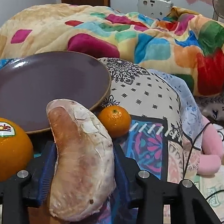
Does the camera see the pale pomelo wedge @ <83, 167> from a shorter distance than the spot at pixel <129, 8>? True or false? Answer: true
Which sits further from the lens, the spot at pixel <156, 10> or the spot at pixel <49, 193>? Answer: spot at pixel <156, 10>
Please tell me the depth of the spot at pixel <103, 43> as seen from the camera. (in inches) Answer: 15.2
